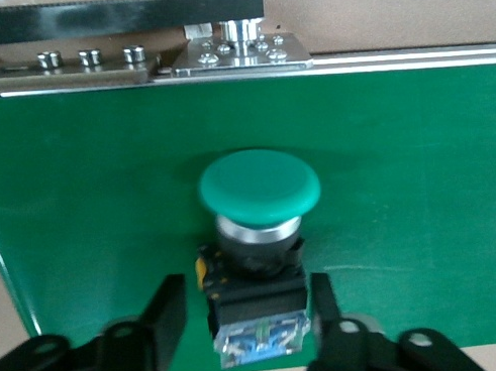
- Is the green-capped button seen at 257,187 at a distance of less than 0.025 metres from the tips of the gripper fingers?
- no
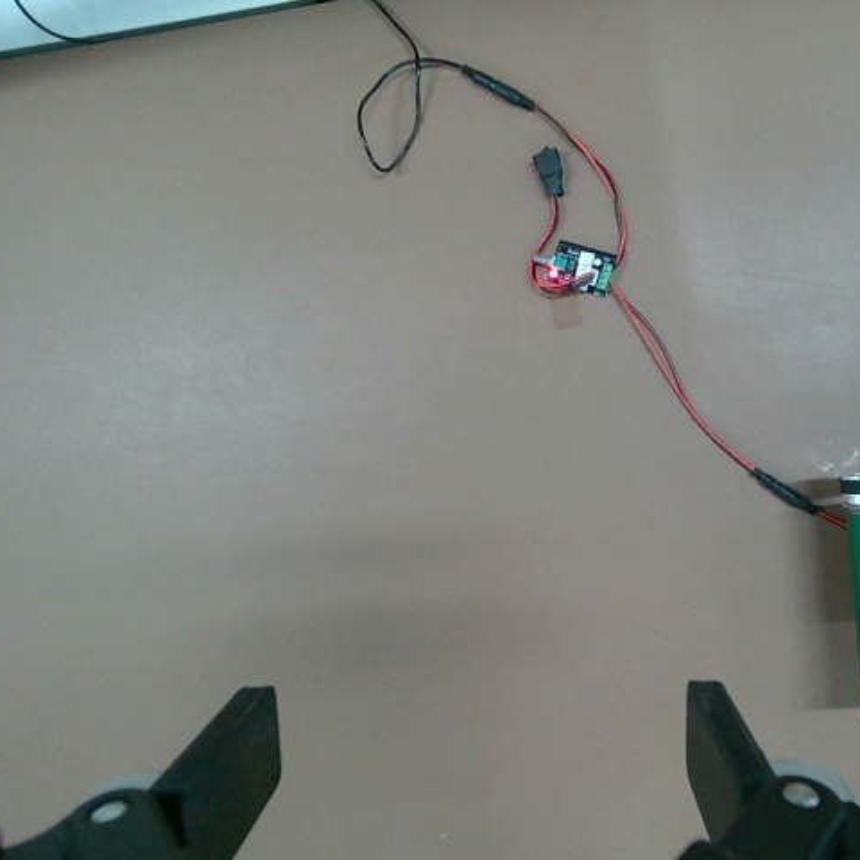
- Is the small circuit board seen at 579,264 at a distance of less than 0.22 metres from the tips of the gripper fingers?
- no
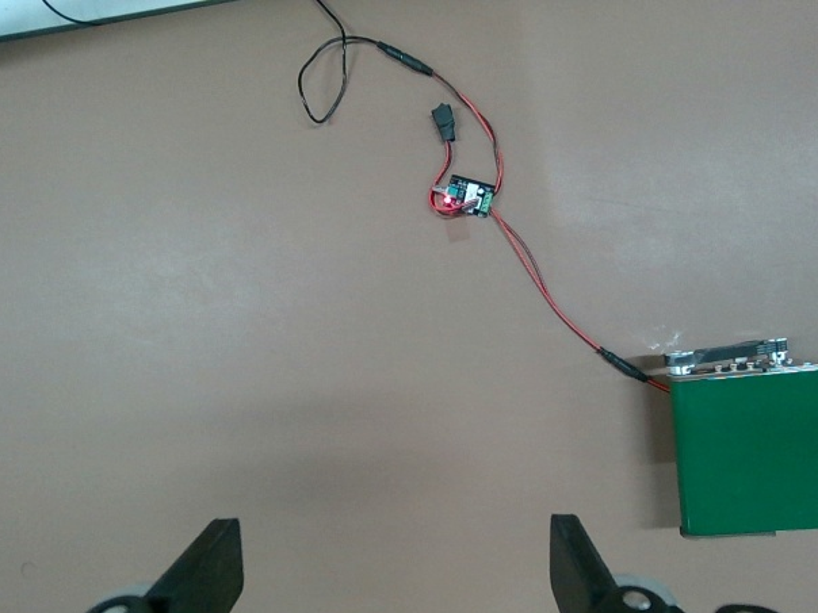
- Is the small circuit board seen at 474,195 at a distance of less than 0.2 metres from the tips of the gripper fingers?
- no
